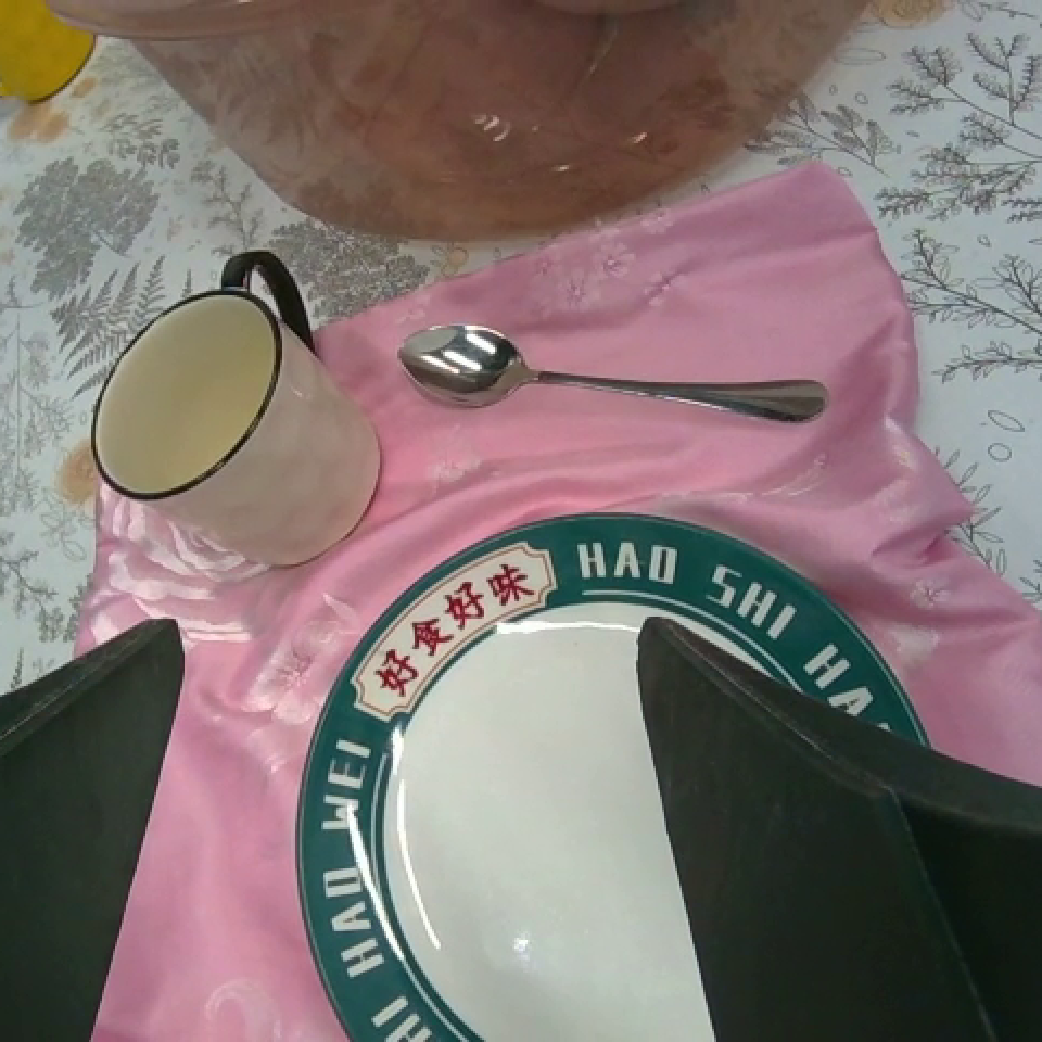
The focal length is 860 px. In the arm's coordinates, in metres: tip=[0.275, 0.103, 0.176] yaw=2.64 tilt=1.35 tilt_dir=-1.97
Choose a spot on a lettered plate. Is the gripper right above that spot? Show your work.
Lettered plate: at (489, 884)
Going straight down, the gripper lands at: (608, 783)
Offset right in the picture: about -0.042 m
Offset up in the picture: about -0.029 m
Picture right, in the arm's axes = (cos(yaw), sin(yaw)) = (cos(2.64), sin(2.64)) = (-0.877, 0.481)
Picture up, in the arm's axes = (-sin(yaw), cos(yaw)) = (-0.481, -0.877)
Move = offset right * picture right + offset up * picture up = -0.042 * (-0.877, 0.481) + (-0.029) * (-0.481, -0.877) = (0.051, 0.005) m
New position = tip + move = (0.275, 0.103) + (0.051, 0.005) = (0.326, 0.108) m
Distance to move = sqrt(0.051^2 + 0.005^2) = 0.051 m
Lined up (within 0.02 m)? 0.051 >= 0.02, so no
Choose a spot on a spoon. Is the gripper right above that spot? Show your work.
Spoon: at (474, 367)
Going straight down, the gripper lands at: (608, 783)
Offset right in the picture: about -0.039 m
Offset up in the picture: about 0.170 m
Picture right, in the arm's axes = (cos(yaw), sin(yaw)) = (cos(2.64), sin(2.64)) = (-0.877, 0.481)
Picture up, in the arm's axes = (-sin(yaw), cos(yaw)) = (-0.481, -0.877)
Move = offset right * picture right + offset up * picture up = -0.039 * (-0.877, 0.481) + 0.170 * (-0.481, -0.877) = (-0.048, -0.168) m
New position = tip + move = (0.275, 0.103) + (-0.048, -0.168) = (0.227, -0.065) m
Distance to move = sqrt((-0.048)^2 + (-0.168)^2) = 0.175 m
Lined up (within 0.02 m)? 0.175 >= 0.02, so no
